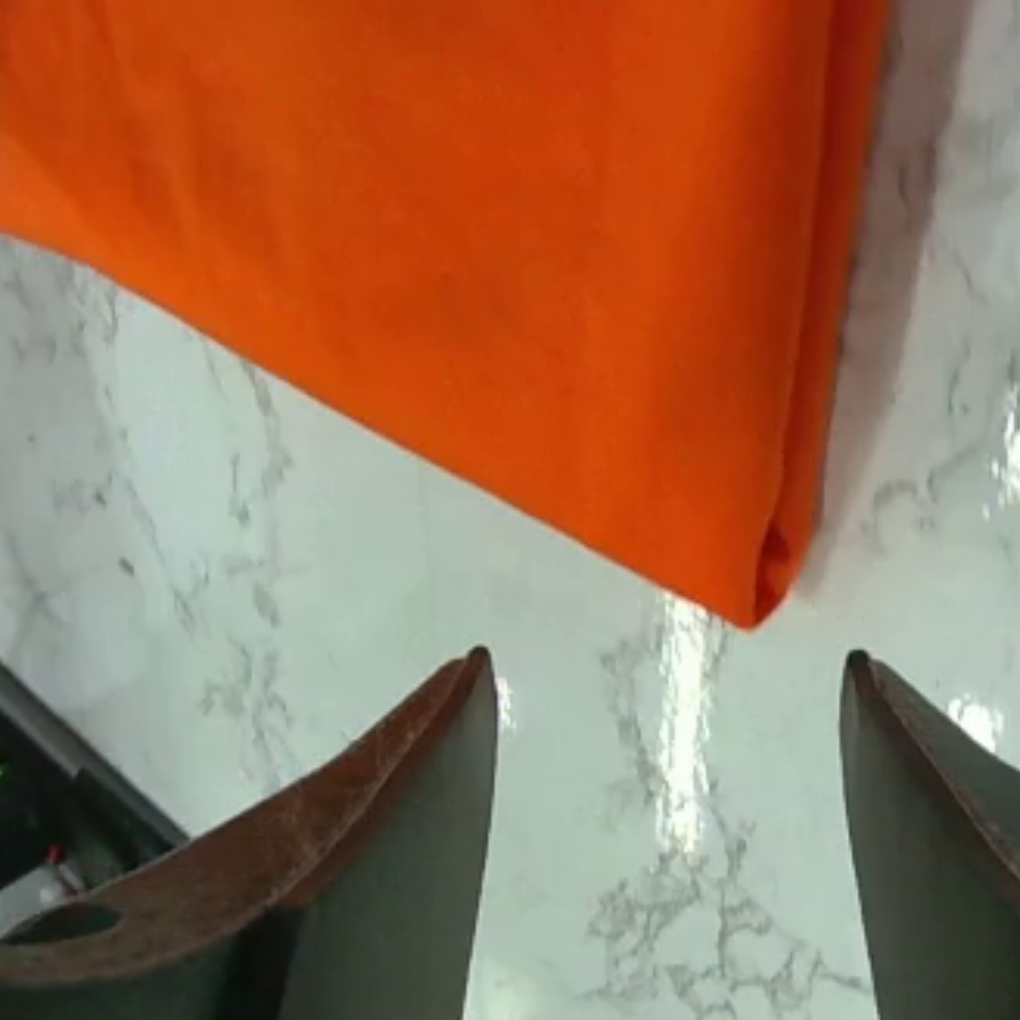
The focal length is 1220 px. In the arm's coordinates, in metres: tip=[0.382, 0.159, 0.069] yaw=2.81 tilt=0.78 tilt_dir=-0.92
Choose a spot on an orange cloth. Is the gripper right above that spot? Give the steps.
Orange cloth: pixel (455, 88)
Spot straight below the gripper: (891, 529)
Error right in the image ≈ -0.064 m
Error up in the image ≈ 0.061 m
Image right, in the arm's axes = (cos(yaw), sin(yaw)) = (cos(2.81), sin(2.81)) = (-0.946, 0.326)
Image up, in the arm's axes = (-sin(yaw), cos(yaw)) = (-0.326, -0.946)
Move = error right × image right + error up × image up = -0.064 × (-0.946, 0.326) + 0.061 × (-0.326, -0.946) = (0.041, -0.079) m
Goal = tip + move = (0.382, 0.159) + (0.041, -0.079) = (0.423, 0.080) m
Distance to move = √(0.041² + (-0.079)²) = 0.089 m
Lined up (within 0.02 m)? 0.089 ≥ 0.02, so no
